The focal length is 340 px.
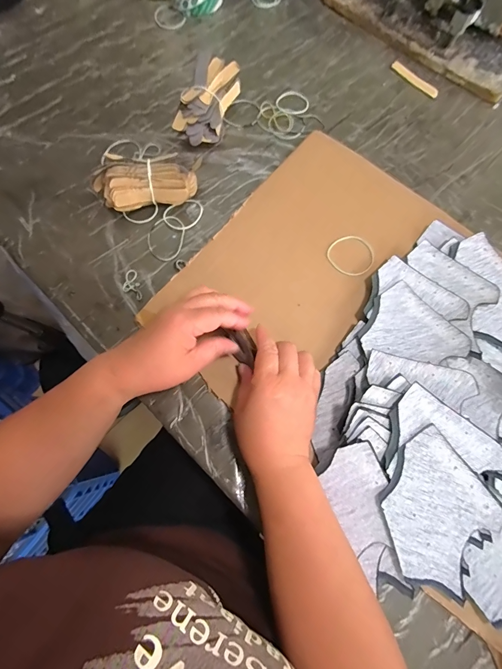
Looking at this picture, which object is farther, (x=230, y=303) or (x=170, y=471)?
(x=170, y=471)

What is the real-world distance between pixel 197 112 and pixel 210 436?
406mm

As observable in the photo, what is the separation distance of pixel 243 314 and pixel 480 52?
0.56 m

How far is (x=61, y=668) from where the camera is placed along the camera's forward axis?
0.18m

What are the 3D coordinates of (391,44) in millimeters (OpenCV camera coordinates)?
(222, -456, 541)

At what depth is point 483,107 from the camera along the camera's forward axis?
51.1cm

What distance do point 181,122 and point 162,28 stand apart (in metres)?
0.24

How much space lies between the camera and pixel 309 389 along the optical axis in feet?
1.11

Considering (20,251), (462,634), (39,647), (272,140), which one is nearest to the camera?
(39,647)

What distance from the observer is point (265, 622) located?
29.7 cm

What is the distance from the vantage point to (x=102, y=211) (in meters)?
0.45

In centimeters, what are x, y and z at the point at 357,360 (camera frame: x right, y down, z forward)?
(11.6, 2.8, 37.5)

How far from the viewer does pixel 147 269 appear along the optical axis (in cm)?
42.2

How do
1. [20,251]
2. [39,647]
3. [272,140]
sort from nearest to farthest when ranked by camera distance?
[39,647] → [20,251] → [272,140]

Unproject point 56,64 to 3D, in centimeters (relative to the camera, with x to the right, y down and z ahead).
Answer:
(-29.6, -41.0, 52.2)

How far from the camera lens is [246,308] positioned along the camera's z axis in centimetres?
36.1

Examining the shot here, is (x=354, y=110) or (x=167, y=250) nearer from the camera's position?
(x=167, y=250)

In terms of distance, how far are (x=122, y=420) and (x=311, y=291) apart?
35.73 inches

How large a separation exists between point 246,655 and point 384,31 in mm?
789

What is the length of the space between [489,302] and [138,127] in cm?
51.3

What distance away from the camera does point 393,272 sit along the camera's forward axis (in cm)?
40.3

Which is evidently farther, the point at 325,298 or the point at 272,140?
the point at 272,140

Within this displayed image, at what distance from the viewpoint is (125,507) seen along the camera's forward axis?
17.05 inches
